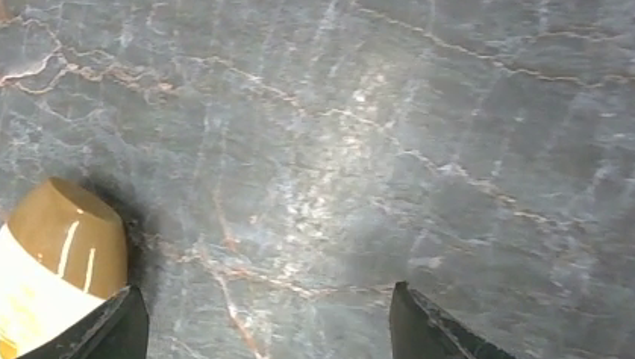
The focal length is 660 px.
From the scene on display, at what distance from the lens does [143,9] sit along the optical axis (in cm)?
22.8

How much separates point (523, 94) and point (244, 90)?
0.279ft

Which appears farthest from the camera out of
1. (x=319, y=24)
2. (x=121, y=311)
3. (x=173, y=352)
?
(x=173, y=352)

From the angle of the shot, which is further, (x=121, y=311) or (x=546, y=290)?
(x=546, y=290)

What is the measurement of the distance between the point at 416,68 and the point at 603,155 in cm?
5.5

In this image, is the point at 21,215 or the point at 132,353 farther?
the point at 21,215

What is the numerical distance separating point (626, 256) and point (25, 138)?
212mm

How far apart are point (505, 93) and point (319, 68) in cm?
5.5

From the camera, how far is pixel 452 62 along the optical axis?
188 mm

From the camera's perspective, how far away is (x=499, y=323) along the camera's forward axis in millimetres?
184

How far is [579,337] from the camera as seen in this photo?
0.577ft

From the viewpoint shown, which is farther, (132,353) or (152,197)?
(152,197)

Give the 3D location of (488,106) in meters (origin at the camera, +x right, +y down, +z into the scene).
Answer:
(0.046, -0.020, 0.185)

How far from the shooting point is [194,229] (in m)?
0.222

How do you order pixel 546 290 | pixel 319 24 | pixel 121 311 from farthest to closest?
pixel 319 24
pixel 546 290
pixel 121 311

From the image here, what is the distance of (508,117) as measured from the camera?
18.3 cm

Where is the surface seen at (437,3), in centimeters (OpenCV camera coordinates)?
(3.3, -4.9, 19.0)

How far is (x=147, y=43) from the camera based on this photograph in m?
0.228

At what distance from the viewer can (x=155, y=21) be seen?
0.743 feet

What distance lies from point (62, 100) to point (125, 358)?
151 millimetres

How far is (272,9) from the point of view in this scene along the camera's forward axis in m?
0.209

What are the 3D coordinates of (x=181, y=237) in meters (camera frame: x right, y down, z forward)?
(-0.047, 0.020, 0.224)

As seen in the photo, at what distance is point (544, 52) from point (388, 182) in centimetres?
5.4
